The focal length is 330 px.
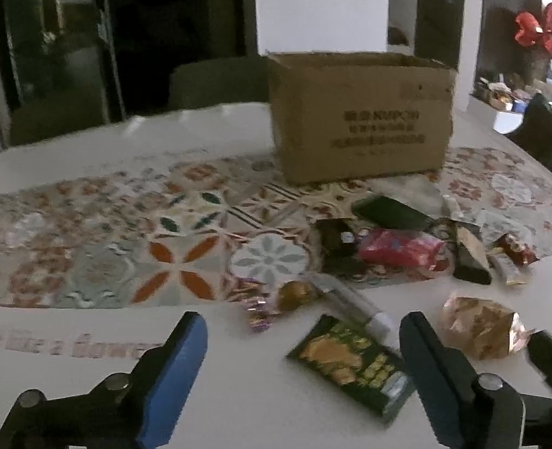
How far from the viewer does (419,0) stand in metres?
2.722

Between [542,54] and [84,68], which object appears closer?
[84,68]

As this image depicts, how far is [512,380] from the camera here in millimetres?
184

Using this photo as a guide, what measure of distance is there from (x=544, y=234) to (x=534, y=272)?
87 millimetres

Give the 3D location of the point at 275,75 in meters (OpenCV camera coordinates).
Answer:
(-0.003, -0.189, 0.393)

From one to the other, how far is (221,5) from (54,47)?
925mm

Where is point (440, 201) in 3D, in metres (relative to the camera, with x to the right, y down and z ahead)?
(0.206, -0.030, 0.381)

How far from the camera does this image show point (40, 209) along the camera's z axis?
0.436 m

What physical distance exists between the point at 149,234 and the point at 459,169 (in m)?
0.447

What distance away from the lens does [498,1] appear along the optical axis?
170.3cm

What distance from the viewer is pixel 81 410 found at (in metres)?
0.064

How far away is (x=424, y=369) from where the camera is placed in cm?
8.5

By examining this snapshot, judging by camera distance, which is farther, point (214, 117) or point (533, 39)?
point (533, 39)

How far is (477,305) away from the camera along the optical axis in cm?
20.8

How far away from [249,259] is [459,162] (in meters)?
0.379

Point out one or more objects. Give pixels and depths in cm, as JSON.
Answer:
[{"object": "brown cardboard box", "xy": [361, 115], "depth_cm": 37.3}, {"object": "green packet", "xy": [353, 366], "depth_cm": 20.8}, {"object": "red packet", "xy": [396, 250], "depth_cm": 28.2}, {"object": "patterned runner", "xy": [118, 242], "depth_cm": 35.5}]

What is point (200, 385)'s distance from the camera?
215 mm
